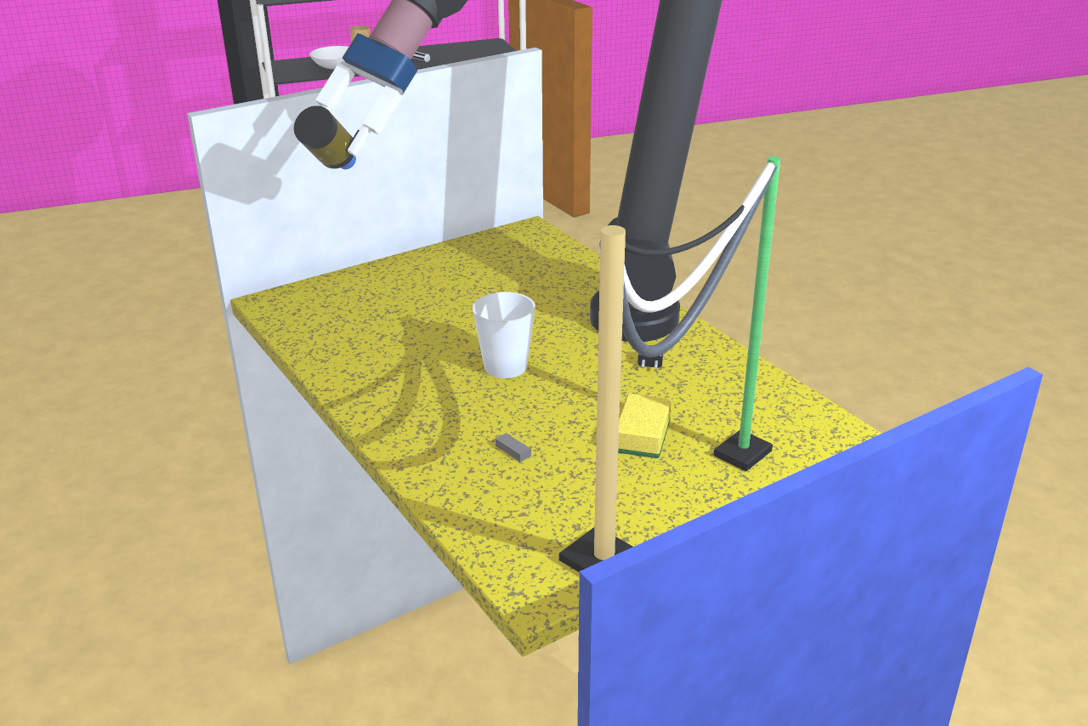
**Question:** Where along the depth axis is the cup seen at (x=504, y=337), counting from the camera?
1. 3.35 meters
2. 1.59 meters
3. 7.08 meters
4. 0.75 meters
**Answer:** 2

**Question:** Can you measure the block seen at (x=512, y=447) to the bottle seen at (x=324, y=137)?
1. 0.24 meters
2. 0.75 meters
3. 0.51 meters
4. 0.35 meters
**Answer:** 3

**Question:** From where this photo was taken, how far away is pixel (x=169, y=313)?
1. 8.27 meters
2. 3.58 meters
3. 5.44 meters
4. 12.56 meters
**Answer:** 2

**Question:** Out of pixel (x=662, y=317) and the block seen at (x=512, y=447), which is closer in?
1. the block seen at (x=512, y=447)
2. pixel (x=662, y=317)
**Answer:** 1

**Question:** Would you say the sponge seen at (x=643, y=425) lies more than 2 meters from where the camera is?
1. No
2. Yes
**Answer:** 1

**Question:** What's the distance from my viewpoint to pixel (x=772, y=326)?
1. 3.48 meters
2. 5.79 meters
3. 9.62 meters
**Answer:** 1

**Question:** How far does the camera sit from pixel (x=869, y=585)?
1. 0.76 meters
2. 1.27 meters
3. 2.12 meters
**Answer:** 2

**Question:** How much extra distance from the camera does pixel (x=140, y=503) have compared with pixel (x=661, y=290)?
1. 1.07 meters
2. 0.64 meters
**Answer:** 1

